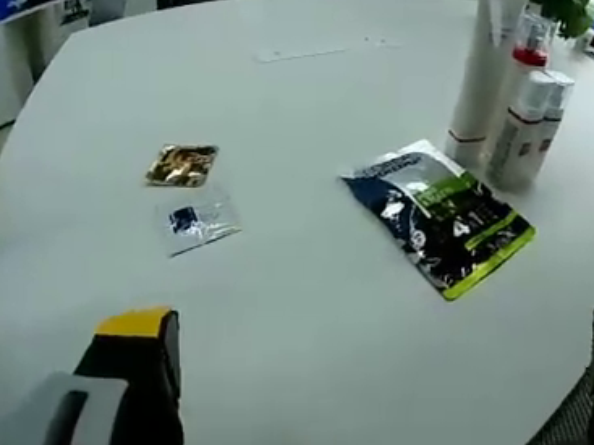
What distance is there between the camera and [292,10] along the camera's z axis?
78.9 centimetres

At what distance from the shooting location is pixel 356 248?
263mm

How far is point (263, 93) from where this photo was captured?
0.445 meters

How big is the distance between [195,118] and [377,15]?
668 mm

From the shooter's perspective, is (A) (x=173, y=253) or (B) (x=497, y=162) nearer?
(A) (x=173, y=253)

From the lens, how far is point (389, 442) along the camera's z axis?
16.4 cm

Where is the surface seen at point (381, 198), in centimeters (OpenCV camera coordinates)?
(7.4, -2.1, 29.4)

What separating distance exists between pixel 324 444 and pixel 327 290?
0.356ft

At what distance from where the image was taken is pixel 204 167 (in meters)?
0.334

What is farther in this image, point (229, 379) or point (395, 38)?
point (395, 38)

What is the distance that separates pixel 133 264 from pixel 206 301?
0.241 ft

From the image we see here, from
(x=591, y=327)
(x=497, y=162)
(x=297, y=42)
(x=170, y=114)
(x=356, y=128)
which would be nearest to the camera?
(x=591, y=327)

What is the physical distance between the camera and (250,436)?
17.2cm

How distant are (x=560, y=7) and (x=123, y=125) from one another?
1.100 m

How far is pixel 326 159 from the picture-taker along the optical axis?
339 millimetres

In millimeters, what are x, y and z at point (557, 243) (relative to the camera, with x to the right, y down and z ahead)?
(232, 30, 246)

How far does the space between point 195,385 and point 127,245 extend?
133mm

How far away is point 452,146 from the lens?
31.9cm

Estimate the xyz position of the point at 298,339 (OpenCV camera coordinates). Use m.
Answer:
(-0.002, 0.076, 0.215)

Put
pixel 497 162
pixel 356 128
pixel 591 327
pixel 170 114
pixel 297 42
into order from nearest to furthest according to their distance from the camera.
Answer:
pixel 591 327 → pixel 497 162 → pixel 356 128 → pixel 170 114 → pixel 297 42

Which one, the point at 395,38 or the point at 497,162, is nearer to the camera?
the point at 497,162

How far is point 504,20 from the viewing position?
214 millimetres

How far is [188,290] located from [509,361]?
22.6cm
